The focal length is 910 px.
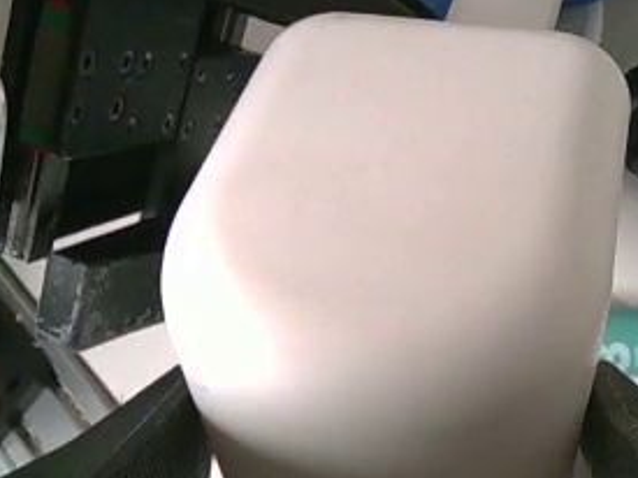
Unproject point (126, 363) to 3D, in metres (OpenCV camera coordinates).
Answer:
(-0.098, 0.064, 0.473)

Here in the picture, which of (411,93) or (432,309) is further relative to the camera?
(411,93)

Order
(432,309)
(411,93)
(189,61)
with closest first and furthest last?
(432,309) < (411,93) < (189,61)

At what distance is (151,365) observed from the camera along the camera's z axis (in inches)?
18.26

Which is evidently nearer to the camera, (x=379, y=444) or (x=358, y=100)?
(x=379, y=444)

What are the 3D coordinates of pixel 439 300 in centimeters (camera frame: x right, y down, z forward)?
(1.5, 0.7, 10.8)

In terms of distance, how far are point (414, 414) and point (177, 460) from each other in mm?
36

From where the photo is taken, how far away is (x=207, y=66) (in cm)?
21.8

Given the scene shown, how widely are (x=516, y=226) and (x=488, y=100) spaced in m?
0.025

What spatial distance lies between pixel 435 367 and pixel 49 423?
42.2cm

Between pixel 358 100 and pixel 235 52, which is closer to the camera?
pixel 358 100

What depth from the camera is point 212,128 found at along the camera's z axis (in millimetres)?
229

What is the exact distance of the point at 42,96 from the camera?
185 mm

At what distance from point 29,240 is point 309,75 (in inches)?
3.47

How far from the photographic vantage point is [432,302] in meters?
0.108

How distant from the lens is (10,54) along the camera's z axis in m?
0.183

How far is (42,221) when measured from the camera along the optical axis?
0.200 metres

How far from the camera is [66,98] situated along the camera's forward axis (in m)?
0.185

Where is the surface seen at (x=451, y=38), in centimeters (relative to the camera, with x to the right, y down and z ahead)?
(2.1, -3.1, 14.2)

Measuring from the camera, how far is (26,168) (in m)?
0.195

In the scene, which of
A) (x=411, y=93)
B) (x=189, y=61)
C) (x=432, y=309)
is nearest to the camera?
(x=432, y=309)

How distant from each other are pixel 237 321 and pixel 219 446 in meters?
0.025
